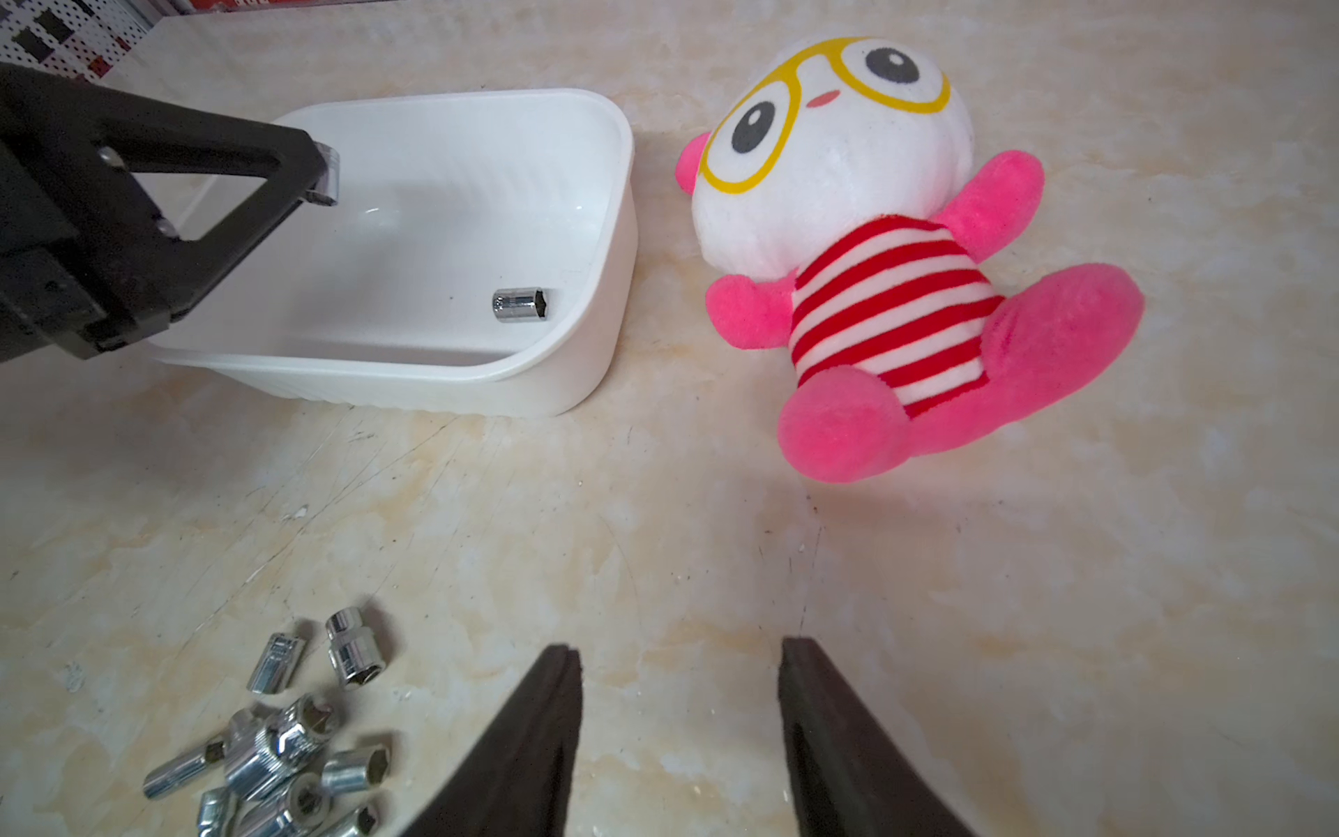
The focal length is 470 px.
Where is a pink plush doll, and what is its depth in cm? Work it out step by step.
Position in the image: (848, 224)
Edge pixels: (790, 56), (993, 430)
Span in pixels = sqrt((993 - 790)^2 + (430 - 56)^2) = 426 px
Actual span: about 16.6 cm
Depth = focal length * actual span / span in pixels = 470 * 16.6 / 426 = 18.3 cm
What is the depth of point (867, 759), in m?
0.064
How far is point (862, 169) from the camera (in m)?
0.174
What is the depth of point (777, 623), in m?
0.192
